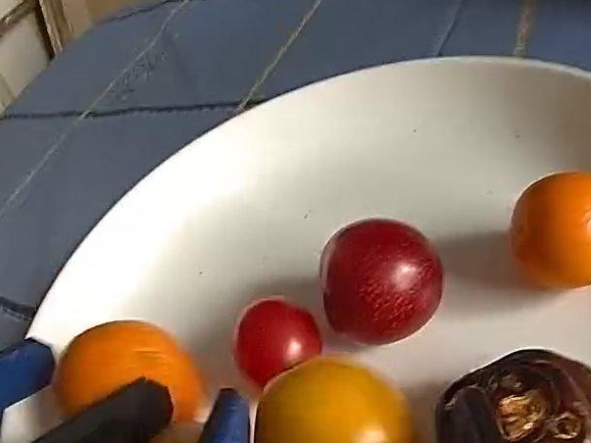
If paper is unrolled rightward across the image from beyond both, which of the orange at 570,232 or the red fruit at 379,271 vanishes under it first?
=> the red fruit
Would moving the red fruit at 379,271 a bit to the right, as the camera sees it, bring it sideways closer to the orange at 570,232?
=> yes
